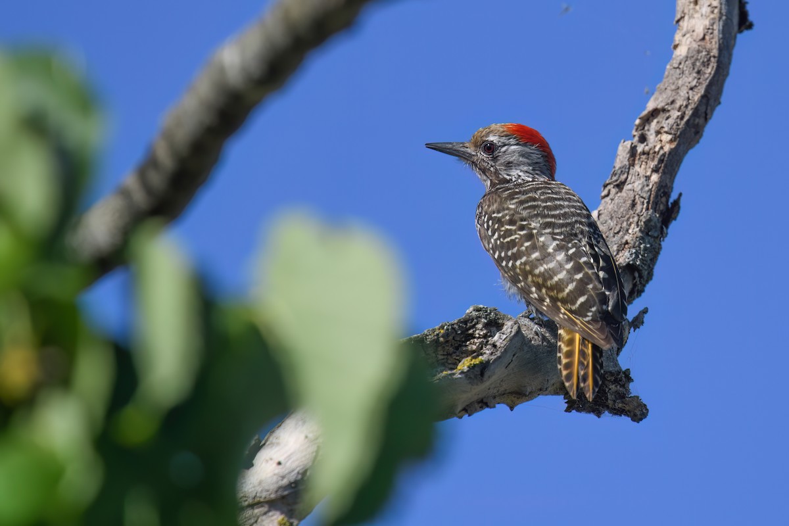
What's the distance to the woodpecker seen at (546, 247) from the camera position? Report lengths in inches. It's 23.0 inches away.
